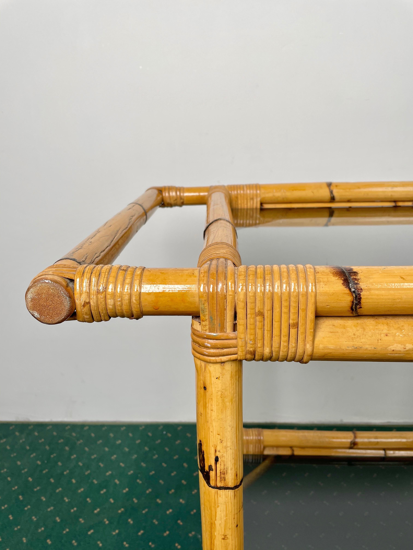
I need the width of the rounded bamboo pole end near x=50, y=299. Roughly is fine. My estimate is 3 centimetres.
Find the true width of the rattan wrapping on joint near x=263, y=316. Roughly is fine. The rattan wrapping on joint near x=263, y=316: about 7 centimetres.
